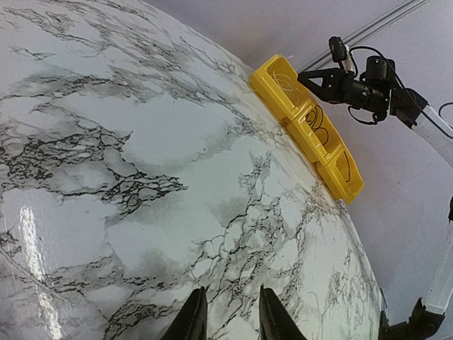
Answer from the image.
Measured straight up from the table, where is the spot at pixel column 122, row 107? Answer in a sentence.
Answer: The spot at pixel column 122, row 107 is 0.0 inches above the table.
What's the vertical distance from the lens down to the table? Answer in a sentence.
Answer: The camera is 4.7 inches above the table.
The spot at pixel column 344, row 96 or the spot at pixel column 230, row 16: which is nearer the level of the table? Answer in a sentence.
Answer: Of the spot at pixel column 344, row 96 and the spot at pixel column 230, row 16, the spot at pixel column 230, row 16 is lower.
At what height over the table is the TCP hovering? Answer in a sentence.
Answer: The fingertips are 1.9 inches off the table.
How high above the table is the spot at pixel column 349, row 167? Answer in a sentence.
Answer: Measured up from the table, the spot at pixel column 349, row 167 is at 2.4 inches.
